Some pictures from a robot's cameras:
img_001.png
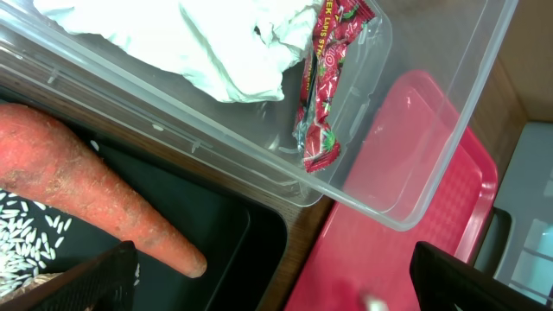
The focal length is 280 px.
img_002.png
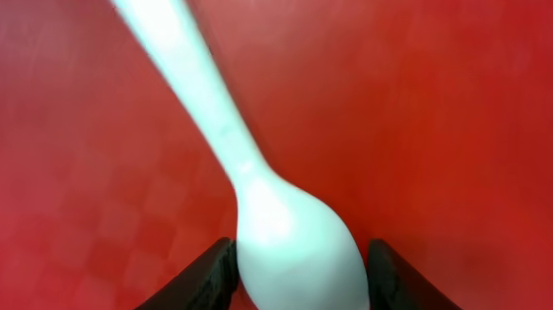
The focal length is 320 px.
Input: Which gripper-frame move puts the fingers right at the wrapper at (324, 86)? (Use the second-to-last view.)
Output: right: 3.6cm; up: 2.6cm; forward: 14.1cm
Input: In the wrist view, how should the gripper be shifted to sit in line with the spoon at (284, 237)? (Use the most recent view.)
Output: left: 0.4cm; up: 0.6cm
